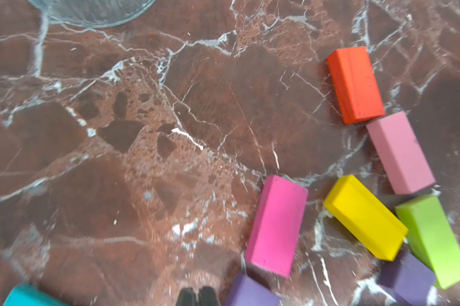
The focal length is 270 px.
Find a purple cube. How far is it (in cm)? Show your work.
Location: (407, 278)
Edges: (392, 296), (423, 263)
Size in the image = √((423 - 392)² + (296 - 263)²) = 45 px
Real size ≈ 3.5 cm
Depth = focal length × real size / size in the image = 270 × 3.5 / 45 = 21.0 cm
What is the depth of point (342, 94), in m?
0.232
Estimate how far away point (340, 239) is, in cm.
21.4
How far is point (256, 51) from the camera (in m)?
0.235
